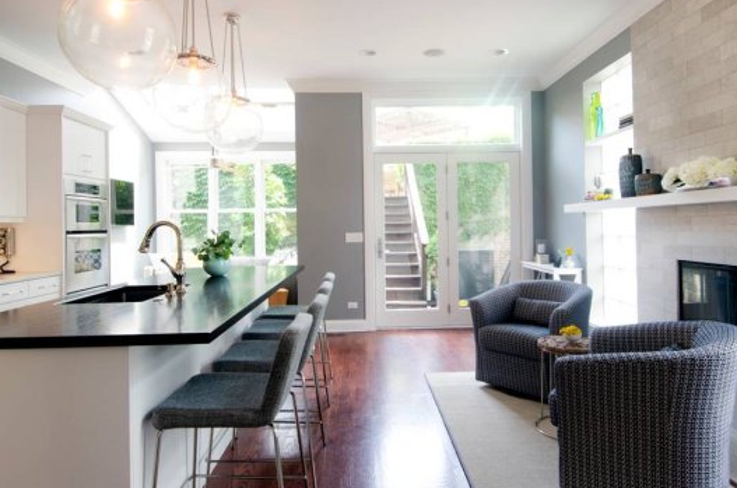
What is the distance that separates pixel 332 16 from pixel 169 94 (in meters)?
1.55

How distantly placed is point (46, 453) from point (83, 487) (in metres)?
0.16

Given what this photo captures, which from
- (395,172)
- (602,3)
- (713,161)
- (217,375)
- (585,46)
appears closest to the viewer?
(217,375)

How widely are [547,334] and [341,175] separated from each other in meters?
3.22

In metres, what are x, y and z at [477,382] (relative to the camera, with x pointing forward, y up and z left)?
(3.94, -1.07, -0.85)

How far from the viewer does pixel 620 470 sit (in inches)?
78.7

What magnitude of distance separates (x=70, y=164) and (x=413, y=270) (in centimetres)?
366

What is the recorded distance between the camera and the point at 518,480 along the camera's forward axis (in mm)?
2453

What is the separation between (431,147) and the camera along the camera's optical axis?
233 inches

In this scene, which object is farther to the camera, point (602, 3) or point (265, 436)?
point (602, 3)

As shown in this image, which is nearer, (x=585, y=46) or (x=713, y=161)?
(x=713, y=161)

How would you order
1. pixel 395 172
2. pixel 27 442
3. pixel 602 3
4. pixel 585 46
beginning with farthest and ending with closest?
1. pixel 395 172
2. pixel 585 46
3. pixel 602 3
4. pixel 27 442

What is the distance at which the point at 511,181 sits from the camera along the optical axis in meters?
5.95

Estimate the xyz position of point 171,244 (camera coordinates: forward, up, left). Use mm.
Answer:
(8688, 11, 3286)

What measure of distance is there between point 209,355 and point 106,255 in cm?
325

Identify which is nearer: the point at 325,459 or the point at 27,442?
the point at 27,442

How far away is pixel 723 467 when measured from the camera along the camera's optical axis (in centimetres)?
197

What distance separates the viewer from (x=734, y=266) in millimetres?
2820

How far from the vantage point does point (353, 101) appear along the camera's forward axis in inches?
231

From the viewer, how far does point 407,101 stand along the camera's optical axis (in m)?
5.96

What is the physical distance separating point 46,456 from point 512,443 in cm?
220

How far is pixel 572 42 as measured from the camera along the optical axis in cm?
462

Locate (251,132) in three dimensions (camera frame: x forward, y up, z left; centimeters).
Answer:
(378, 83, 86)
